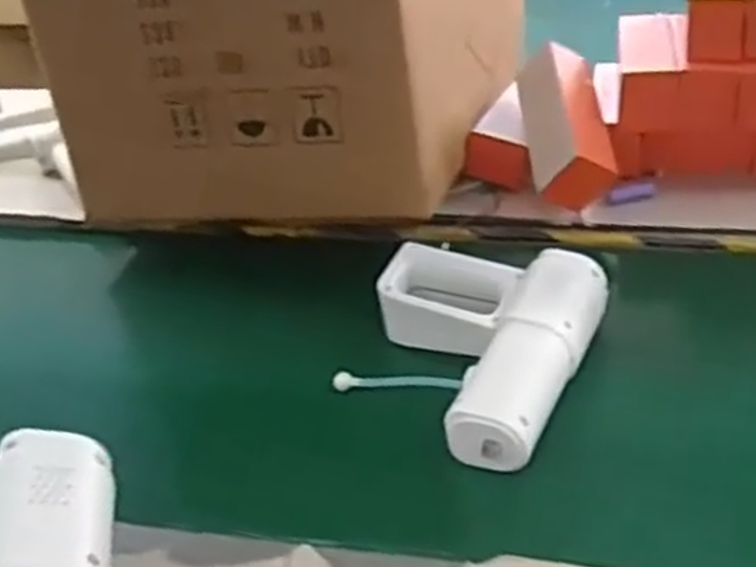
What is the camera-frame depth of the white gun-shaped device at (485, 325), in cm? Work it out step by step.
Edge pixels: (575, 252), (462, 465)
Real span parallel to the image plane ≈ 19.4 cm
Span in the image = sqrt((575 - 462)^2 + (465 - 252)^2) = 241 px
Focal length ≈ 980 px
Distance = focal length * real span / span in the image = 980 * 19.4 / 241 = 78.9 cm
